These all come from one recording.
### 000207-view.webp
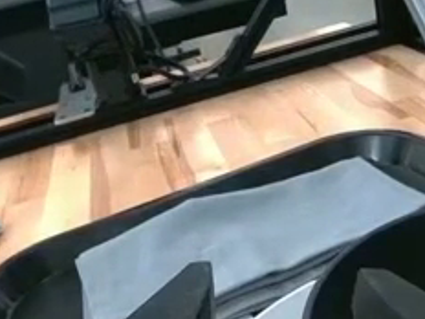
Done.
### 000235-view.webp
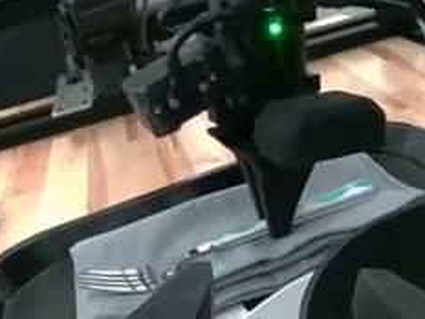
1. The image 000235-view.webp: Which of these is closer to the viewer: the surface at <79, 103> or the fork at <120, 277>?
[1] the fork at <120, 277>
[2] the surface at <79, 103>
[1]
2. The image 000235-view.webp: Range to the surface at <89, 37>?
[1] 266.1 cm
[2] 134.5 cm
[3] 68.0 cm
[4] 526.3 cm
[3]
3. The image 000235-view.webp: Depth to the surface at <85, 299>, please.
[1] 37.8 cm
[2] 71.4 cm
[1]
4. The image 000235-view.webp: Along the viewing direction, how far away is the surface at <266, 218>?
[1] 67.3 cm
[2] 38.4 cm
[2]
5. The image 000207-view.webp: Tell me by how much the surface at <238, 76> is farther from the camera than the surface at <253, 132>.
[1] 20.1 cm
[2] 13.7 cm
[2]
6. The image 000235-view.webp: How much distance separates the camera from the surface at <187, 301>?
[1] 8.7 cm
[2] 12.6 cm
[1]
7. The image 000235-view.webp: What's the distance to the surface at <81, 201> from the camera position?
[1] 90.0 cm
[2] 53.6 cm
[2]
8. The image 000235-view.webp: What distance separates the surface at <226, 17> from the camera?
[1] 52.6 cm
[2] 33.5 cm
[2]
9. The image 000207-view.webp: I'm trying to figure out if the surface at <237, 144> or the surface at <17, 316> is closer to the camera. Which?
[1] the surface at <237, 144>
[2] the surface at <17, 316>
[2]
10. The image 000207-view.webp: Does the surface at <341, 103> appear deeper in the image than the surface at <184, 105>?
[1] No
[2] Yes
[1]
